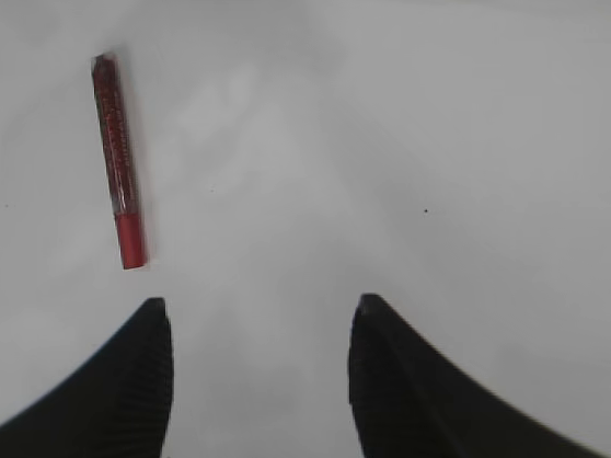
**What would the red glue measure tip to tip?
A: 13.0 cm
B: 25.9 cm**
A: 13.0 cm

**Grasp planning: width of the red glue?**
1.6 cm.

